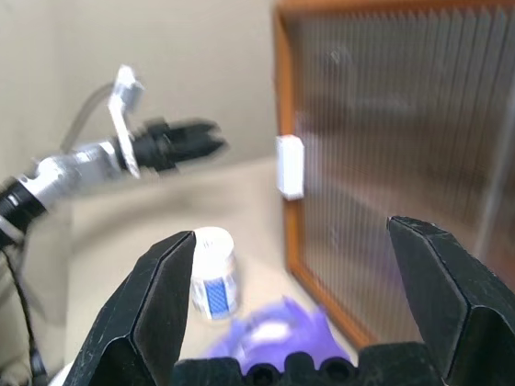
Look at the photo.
Looking through the camera, the handle is about 36.0cm away.
Looking through the camera, the bottle is about 35.5cm away.
The physical width of the handle comes out to 2.8cm.
Measured end to end, the handle is approximately 6.6cm.
